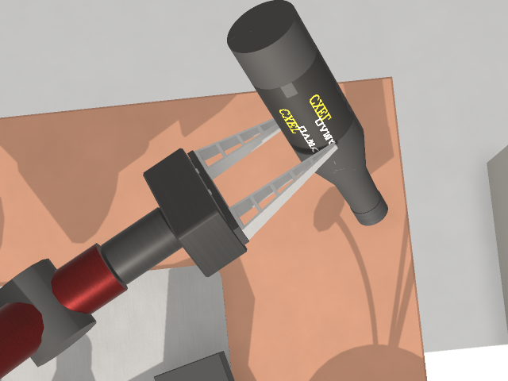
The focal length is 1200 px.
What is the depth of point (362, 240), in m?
1.11
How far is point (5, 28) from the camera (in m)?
2.02
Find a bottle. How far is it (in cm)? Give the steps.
Position in the image: (305, 100)
Edge pixels: (284, 134), (345, 96)
Size in pixels = sqrt((345 - 284)^2 + (134 - 96)^2) = 72 px
True size: about 5.9 cm
Depth = focal length * true size / size in pixels = 1200 * 5.9 / 72 = 98.3 cm
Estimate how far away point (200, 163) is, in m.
1.03
